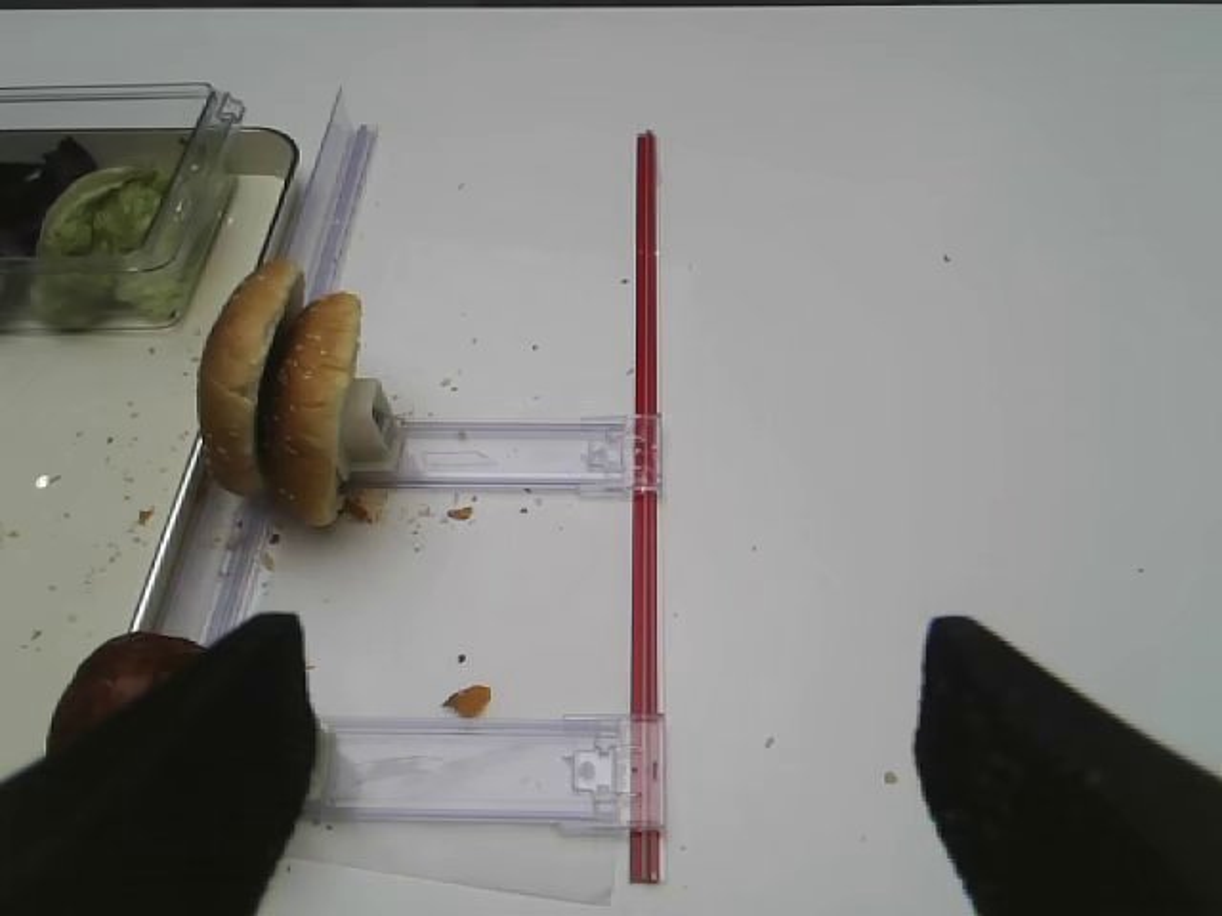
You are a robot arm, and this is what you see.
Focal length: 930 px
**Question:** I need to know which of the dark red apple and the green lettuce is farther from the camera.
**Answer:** The green lettuce

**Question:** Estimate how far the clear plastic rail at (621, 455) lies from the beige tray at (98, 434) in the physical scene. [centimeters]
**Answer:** About 23 centimeters

